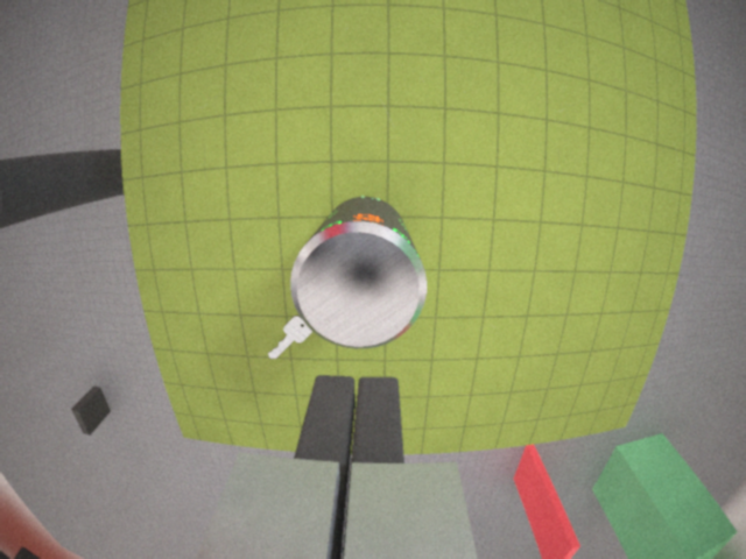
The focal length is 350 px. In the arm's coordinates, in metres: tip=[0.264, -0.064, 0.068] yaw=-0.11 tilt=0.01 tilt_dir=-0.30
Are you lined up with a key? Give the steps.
Key: at (291, 334)
Going straight down, the gripper lands at: (362, 321)
Gap right in the picture ≈ -0.066 m
Gap up in the picture ≈ -0.074 m
Picture right, in the arm's axes = (cos(yaw), sin(yaw)) = (cos(-0.11), sin(-0.11)) = (0.994, -0.110)
Picture up, in the arm's axes = (-sin(yaw), cos(yaw)) = (0.110, 0.994)
Move = gap right * picture right + gap up * picture up = -0.066 * (0.994, -0.110) + (-0.074) * (0.110, 0.994) = (-0.074, -0.066) m
Goal = tip + move = (0.264, -0.064) + (-0.074, -0.066) = (0.190, -0.130) m
Length of the move = sqrt((-0.074)^2 + (-0.066)^2) = 0.099 m
Lined up (within 0.02 m)? 0.099 >= 0.02, so no
